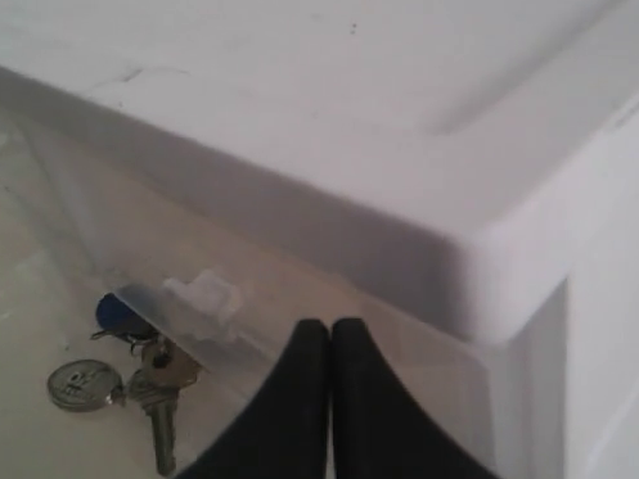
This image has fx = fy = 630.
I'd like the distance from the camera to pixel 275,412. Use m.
0.084
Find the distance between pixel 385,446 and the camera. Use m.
0.076
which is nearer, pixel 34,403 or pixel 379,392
pixel 379,392
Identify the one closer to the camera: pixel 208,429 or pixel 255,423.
pixel 255,423
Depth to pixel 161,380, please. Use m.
0.349
